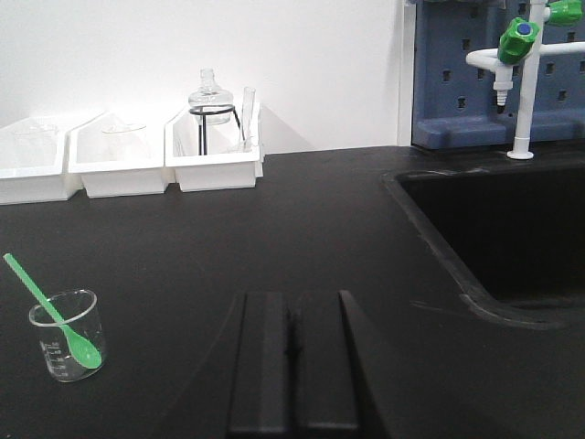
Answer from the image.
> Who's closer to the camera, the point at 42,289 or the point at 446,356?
point at 446,356
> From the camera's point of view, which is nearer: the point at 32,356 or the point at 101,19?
point at 32,356
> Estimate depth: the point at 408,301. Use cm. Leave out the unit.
43.8
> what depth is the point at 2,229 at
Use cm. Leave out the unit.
66.9
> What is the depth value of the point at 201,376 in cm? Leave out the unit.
8.4
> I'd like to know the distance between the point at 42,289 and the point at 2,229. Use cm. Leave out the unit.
23.1
